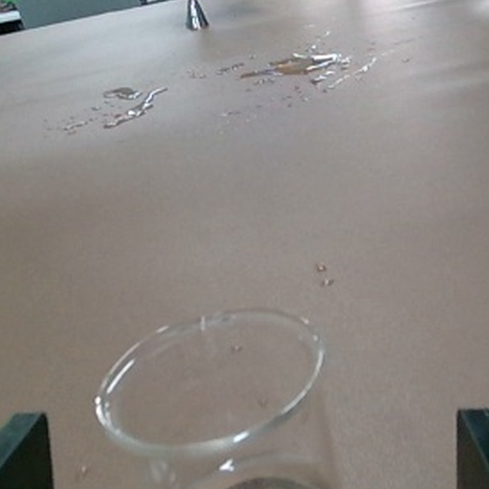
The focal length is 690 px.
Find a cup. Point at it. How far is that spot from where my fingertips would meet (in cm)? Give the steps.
Where the fingertips would meet: at (257, 418), depth ≈ 16.4 cm
Cup: at (213, 400), depth ≈ 23.4 cm
Ahead = object depth - fingertip depth = 23.4 - 16.4 = 7.0 cm
Right of the fingertips ≈ -1.9 cm
Down from the fingertips ≈ 2.0 cm
Straight-line distance = sqrt(ahead^2 + right^2 + down^2) = sqrt(7.0^2 + (-1.9)^2 + 2.0^2) = 7.5 cm
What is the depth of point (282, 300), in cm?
29.0
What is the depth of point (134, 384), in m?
0.250
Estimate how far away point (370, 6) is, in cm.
105.0
